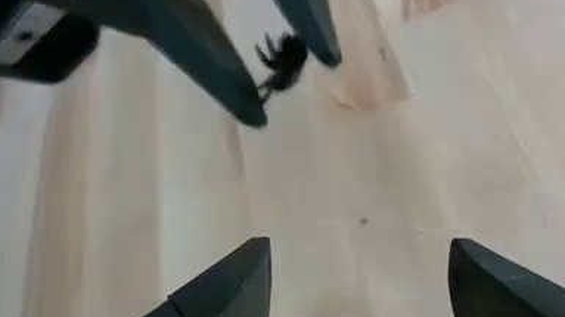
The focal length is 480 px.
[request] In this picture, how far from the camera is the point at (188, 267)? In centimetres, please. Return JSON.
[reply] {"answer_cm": 21.8}
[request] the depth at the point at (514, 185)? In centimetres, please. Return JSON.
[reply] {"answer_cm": 18.3}
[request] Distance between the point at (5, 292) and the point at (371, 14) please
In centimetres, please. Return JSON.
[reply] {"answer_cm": 23.7}
